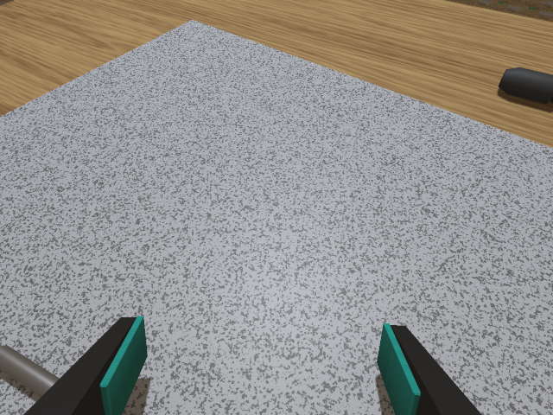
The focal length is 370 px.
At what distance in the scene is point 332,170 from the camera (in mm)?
206

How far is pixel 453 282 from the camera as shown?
0.161m

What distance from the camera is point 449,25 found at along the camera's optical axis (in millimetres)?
324

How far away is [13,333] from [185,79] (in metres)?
0.189

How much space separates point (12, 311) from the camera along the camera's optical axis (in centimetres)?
15.5

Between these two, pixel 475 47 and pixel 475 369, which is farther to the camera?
pixel 475 47

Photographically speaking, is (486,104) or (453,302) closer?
(453,302)

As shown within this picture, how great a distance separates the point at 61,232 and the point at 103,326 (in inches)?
2.30

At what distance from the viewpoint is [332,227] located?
18.1 centimetres

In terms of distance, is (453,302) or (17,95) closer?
(453,302)

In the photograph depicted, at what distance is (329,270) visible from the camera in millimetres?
166

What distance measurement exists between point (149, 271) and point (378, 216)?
11.1cm

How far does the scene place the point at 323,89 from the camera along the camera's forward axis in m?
0.258

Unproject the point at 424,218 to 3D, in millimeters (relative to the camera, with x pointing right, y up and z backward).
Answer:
(73, -5, -184)

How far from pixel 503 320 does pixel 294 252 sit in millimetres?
90

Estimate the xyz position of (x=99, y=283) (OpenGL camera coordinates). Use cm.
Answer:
(-7.7, -3.3, -16.3)

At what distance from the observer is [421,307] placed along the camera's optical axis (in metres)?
0.154
